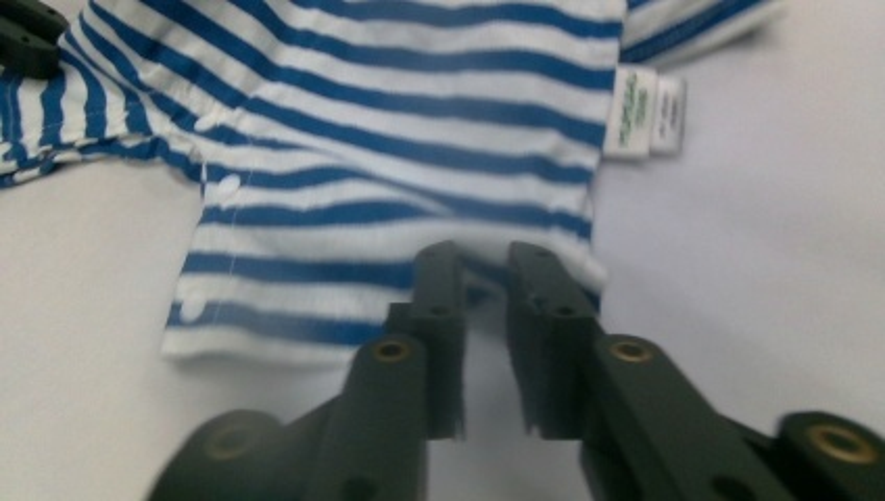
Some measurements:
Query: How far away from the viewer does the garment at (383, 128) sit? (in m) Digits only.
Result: 0.180
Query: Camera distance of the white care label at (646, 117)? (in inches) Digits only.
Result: 6.3
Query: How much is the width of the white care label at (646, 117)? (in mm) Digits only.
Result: 25
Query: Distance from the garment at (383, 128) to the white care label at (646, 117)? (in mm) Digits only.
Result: 97
